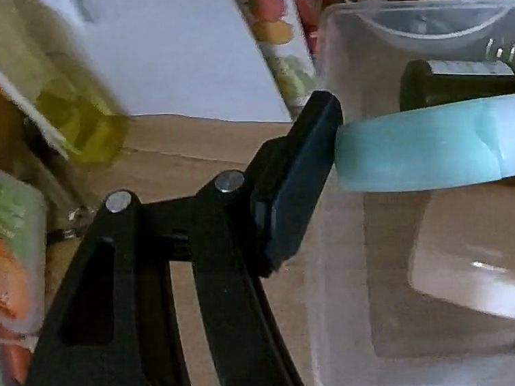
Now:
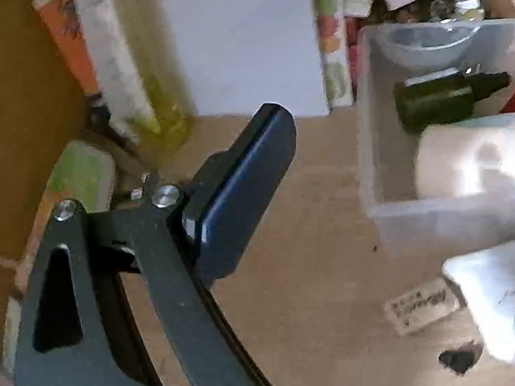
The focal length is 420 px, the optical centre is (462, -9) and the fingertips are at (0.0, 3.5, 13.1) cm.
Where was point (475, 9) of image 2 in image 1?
out of view
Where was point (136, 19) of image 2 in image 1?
[5, 24]
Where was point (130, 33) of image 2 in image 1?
out of view
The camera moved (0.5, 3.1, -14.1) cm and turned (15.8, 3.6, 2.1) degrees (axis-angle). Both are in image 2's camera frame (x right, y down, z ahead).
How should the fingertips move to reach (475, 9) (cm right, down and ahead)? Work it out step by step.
Match in image 1: out of view, so can't triangulate
Depth: about 37.7 cm
Right of the camera = (x - centre x) * depth / focal length = (475 - 462) * 37.7 / 420 = 1.2 cm
Down from the camera = (y - centre y) * depth / focal length = (9 - (-9)) * 37.7 / 420 = 1.6 cm
Offset = (right, down, depth) - fingertips = (1.2, 1.6, 37.7) - (0.0, 3.5, 13.1) = (1.2, -1.9, 24.6) cm
Between the fingers? no
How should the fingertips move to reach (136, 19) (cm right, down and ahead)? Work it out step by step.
Match in image 1: (5, 24)
Lens distortion: too large to triangulate
Depth: about 22.9 cm
Right of the camera: about -23.1 cm
Down from the camera: about 2.0 cm
Offset = (right, down, depth) - fingertips = (-23.1, 2.0, 22.9) - (0.0, 3.5, 13.1) = (-23.1, -1.5, 9.8) cm
Between the fingers? no
